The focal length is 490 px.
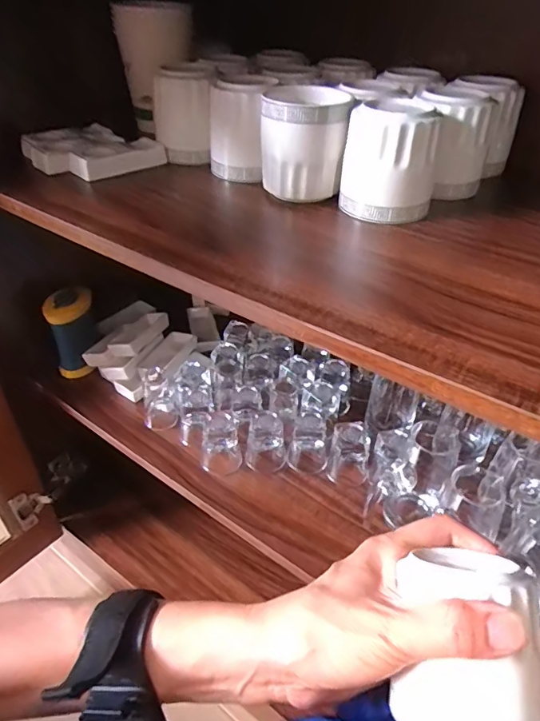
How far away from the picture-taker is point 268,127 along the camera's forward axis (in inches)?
13.45

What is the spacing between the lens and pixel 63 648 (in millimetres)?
254

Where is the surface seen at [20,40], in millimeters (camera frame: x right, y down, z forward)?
(-263, -337, 516)

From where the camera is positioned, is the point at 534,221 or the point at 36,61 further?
the point at 36,61

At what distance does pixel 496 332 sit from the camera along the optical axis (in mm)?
238

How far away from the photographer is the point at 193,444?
0.483 m

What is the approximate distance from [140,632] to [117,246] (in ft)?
0.718

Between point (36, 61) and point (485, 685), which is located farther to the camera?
point (36, 61)

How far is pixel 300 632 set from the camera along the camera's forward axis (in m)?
0.216

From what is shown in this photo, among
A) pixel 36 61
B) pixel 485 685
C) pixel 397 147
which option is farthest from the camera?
pixel 36 61

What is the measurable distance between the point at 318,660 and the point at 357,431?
9.29 inches

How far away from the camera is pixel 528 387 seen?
20.6 cm

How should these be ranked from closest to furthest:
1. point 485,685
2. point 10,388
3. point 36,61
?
point 485,685 → point 36,61 → point 10,388

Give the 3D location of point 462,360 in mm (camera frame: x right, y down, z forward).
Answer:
(86, 0, 220)

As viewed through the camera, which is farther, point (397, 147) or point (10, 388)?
point (10, 388)

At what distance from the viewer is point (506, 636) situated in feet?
0.619

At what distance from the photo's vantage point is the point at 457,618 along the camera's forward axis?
191 mm

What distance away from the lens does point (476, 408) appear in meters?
0.206

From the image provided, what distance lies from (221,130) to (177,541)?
1.732 feet

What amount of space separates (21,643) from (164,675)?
8.0cm

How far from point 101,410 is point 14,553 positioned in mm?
266

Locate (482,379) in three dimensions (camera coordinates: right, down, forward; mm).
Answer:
(91, 8, 210)

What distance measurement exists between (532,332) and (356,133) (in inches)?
7.05
